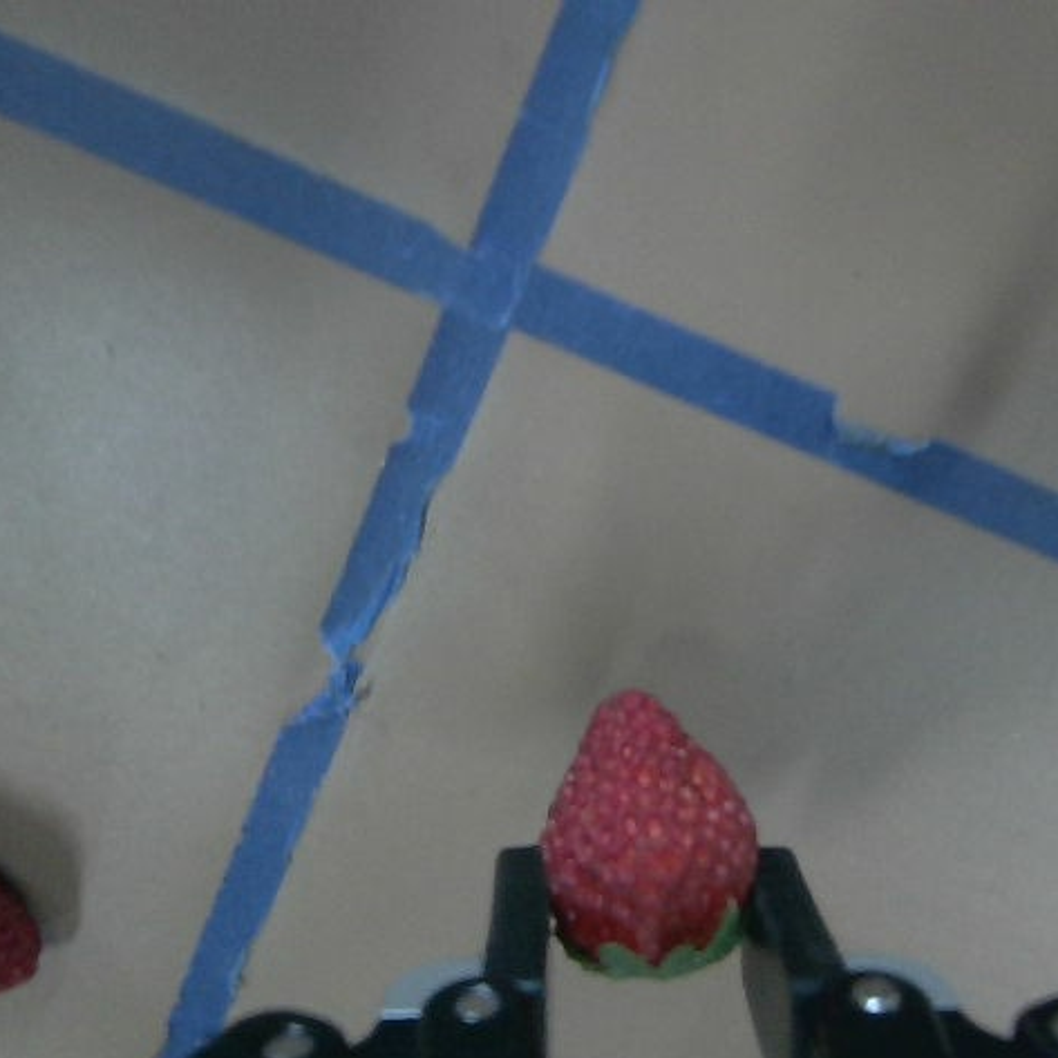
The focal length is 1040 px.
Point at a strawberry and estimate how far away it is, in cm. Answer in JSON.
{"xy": [649, 833], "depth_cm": 13.1}
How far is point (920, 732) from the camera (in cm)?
17.5
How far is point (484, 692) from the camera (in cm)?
16.9
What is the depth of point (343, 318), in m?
0.147
